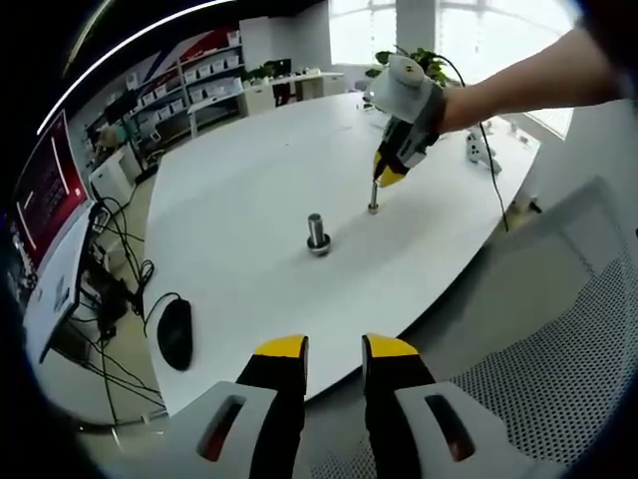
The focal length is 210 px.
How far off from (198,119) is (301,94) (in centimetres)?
251.2

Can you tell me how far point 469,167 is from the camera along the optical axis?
0.501 meters

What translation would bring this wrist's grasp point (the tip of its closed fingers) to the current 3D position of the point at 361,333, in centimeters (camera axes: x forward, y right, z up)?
(12.2, 4.0, -6.4)

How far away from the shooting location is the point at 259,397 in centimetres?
5.5

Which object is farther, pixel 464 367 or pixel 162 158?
pixel 162 158

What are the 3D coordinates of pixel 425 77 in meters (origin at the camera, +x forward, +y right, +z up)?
(0.161, 0.103, 0.181)

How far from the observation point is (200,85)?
9.938 feet

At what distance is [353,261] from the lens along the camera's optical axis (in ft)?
1.036

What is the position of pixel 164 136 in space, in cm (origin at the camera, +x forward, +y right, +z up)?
(320.8, -378.7, 241.4)

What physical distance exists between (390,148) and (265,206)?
264mm

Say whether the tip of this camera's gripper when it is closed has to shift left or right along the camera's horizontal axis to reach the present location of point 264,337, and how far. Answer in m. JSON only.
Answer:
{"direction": "left", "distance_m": 0.085}

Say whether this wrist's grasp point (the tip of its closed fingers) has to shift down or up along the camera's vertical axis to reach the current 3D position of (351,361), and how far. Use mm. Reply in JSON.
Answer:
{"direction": "down", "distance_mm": 92}

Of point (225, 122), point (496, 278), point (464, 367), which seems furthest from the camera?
point (225, 122)

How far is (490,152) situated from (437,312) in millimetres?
627

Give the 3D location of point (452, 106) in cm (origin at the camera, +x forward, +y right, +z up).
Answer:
(18.8, 14.8, 16.8)

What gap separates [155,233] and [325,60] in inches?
174.72

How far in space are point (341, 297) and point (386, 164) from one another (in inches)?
8.25

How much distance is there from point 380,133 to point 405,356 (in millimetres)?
714

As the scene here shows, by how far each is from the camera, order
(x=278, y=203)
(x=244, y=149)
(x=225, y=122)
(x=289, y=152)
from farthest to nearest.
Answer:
(x=225, y=122)
(x=244, y=149)
(x=289, y=152)
(x=278, y=203)

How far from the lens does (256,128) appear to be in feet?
2.524

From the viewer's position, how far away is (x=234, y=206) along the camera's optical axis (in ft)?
1.382

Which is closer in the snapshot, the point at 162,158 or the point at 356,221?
the point at 356,221

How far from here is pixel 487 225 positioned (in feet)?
1.152

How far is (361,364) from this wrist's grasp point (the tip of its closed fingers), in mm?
141

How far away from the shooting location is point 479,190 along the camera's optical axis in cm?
42.9

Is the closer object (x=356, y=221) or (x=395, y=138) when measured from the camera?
(x=395, y=138)

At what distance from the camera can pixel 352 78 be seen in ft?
9.662
